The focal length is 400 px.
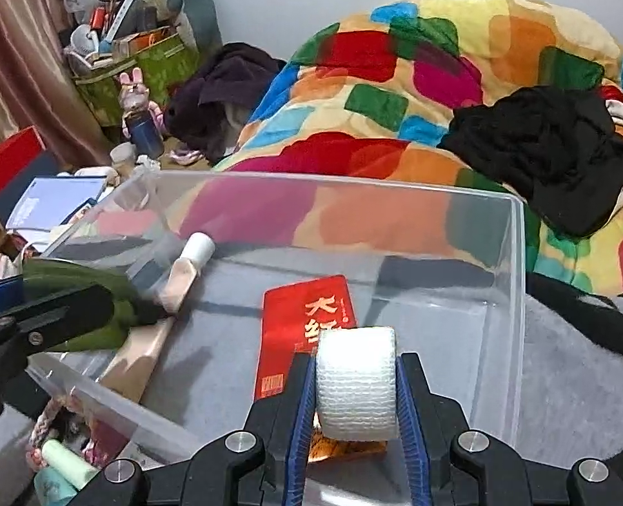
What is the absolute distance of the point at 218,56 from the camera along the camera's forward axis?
0.992 metres

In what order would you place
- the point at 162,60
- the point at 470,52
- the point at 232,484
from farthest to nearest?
the point at 162,60
the point at 470,52
the point at 232,484

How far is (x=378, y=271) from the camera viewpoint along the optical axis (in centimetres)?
24.7

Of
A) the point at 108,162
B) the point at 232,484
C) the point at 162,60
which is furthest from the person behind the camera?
the point at 108,162

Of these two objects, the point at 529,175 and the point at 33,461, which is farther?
the point at 529,175

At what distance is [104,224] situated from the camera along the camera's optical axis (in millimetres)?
246

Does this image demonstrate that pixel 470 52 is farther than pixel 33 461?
Yes

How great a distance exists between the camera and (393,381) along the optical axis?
11.2cm

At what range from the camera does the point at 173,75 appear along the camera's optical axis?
1544mm

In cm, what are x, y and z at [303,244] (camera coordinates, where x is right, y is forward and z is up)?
(-0.5, 25.9, 0.5)

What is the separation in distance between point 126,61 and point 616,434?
185.9 centimetres

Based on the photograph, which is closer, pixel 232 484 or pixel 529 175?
pixel 232 484

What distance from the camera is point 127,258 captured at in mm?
269

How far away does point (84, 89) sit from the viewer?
5.241 ft

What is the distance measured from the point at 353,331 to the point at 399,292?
12.3 centimetres

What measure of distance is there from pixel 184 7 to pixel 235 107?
1032 mm

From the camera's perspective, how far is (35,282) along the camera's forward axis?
149 millimetres

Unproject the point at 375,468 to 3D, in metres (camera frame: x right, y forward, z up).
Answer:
(0.027, 0.157, -0.096)

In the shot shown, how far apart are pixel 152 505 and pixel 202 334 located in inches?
7.14

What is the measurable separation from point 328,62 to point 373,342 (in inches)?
28.25

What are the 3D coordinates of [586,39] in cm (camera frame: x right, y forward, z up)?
(53.1, 56.7, 43.7)

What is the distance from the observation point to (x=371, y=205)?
0.219 m

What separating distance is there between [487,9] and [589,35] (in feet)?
0.720
